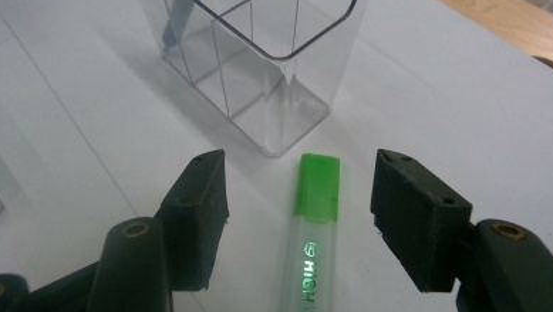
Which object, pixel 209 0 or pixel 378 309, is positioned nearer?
pixel 378 309

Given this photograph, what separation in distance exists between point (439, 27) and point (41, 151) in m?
0.311

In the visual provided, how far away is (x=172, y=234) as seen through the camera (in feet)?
0.240

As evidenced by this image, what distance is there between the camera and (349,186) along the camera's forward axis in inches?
7.42

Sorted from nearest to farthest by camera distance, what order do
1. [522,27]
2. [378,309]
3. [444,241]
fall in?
[444,241], [378,309], [522,27]

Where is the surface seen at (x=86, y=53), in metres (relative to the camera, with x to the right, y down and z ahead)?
(-0.147, -0.080, 0.234)

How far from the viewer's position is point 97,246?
0.168 m

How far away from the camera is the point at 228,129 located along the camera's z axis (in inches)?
8.07

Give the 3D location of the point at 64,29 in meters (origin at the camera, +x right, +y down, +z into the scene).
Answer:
(-0.171, -0.103, 0.244)

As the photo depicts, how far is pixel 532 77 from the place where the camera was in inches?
9.18

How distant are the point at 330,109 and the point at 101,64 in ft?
0.570

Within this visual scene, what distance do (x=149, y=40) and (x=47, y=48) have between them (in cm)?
7.8

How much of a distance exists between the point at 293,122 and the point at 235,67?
0.044 meters

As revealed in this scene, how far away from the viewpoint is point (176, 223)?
0.238ft

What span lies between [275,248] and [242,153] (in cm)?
6.3

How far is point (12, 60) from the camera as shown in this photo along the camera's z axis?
8.97 inches

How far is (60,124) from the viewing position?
0.671 feet

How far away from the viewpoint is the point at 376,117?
0.699ft

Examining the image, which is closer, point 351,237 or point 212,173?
point 212,173

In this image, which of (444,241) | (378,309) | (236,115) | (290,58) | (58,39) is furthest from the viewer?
(58,39)

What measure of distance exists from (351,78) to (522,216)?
0.450ft

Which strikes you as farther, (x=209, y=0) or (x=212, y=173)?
(x=209, y=0)

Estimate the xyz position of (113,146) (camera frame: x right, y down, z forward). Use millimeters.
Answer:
(-106, -6, 197)
